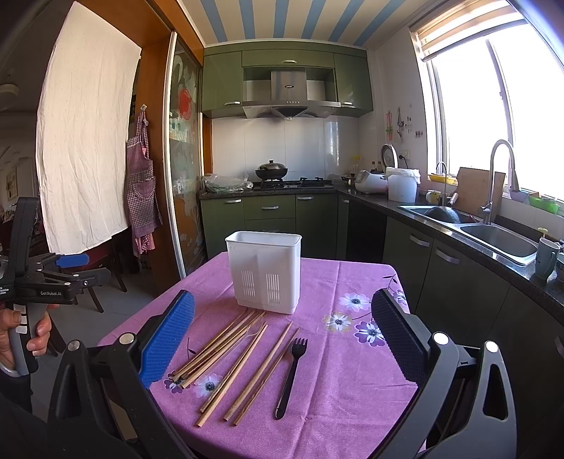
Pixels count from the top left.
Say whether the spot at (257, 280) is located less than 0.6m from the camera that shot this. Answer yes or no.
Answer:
Yes
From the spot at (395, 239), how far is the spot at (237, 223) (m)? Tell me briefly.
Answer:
Estimated: 1.4m.
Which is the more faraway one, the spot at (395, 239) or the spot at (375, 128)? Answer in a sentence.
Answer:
That's the spot at (375, 128).
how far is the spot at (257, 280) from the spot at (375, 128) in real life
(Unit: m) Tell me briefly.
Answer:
About 2.2m apart.
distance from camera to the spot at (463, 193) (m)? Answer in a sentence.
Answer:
The spot at (463, 193) sits about 0.9m away.
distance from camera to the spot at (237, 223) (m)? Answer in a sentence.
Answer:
The spot at (237, 223) sits about 2.0m away.
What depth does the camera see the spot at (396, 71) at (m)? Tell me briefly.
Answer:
Maybe 1.4m.
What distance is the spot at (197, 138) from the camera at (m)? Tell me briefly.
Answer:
1.8m, roughly.
